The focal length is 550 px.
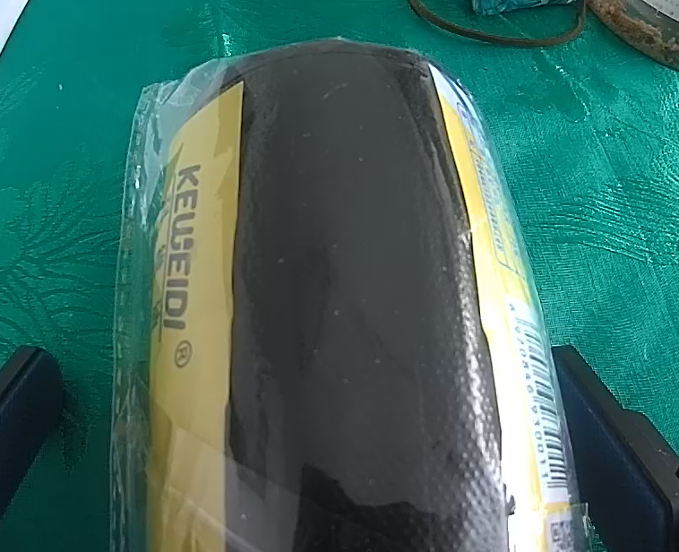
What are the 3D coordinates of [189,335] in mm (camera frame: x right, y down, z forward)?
(-20, 8, 71)

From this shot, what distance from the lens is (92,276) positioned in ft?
0.394

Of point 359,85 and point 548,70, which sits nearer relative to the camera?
point 359,85

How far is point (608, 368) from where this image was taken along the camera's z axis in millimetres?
117

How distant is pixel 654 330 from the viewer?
0.122m

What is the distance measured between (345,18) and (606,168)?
0.097m

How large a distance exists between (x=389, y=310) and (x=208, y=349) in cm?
2.3

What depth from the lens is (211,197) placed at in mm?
79

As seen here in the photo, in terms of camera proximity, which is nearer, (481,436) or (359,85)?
(481,436)

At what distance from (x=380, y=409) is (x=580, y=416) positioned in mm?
50

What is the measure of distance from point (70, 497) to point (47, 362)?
0.029 metres

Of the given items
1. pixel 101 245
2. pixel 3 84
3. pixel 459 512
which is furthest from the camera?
pixel 3 84

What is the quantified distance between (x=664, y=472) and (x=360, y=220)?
0.064 m

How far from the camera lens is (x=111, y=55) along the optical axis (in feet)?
0.512

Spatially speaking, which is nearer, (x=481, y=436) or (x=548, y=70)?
(x=481, y=436)

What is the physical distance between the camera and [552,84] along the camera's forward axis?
161mm

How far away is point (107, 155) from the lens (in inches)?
5.38

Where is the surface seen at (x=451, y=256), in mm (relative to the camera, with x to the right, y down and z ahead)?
(15, -2, 75)

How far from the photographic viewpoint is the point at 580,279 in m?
0.128

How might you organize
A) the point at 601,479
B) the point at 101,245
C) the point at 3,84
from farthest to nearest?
the point at 3,84, the point at 101,245, the point at 601,479

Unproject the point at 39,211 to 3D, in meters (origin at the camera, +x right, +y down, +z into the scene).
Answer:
(-0.077, -0.015, 0.127)

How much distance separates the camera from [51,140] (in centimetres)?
13.8

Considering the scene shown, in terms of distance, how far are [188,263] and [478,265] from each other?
0.134 feet
